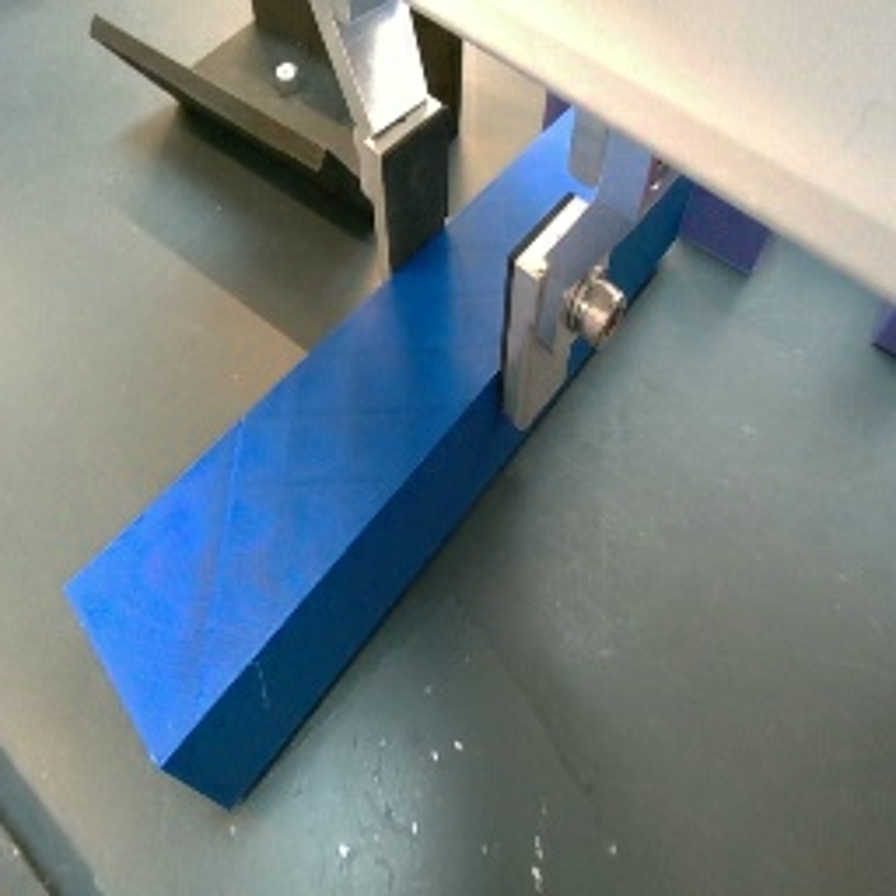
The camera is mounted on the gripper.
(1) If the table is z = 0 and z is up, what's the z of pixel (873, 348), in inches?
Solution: 0.0 inches
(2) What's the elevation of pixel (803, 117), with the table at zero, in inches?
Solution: 4.4 inches
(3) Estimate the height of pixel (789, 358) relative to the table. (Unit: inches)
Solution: 0.0 inches
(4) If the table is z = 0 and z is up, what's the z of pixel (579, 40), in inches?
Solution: 4.2 inches
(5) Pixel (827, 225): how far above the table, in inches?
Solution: 4.2 inches
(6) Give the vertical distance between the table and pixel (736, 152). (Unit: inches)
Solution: 4.2 inches
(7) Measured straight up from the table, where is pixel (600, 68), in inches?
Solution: 4.2 inches
